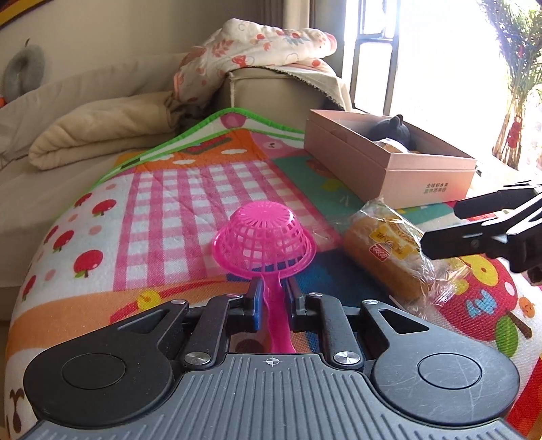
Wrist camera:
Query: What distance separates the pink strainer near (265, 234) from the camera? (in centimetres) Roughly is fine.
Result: 16 cm
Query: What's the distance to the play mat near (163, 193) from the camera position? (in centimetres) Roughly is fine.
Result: 26 cm
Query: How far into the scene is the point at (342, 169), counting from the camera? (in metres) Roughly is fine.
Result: 0.30 m
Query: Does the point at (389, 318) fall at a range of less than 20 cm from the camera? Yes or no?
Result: yes
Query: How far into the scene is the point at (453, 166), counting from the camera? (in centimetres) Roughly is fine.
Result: 26 cm
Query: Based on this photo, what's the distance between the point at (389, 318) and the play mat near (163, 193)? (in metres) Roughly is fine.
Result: 0.25 m
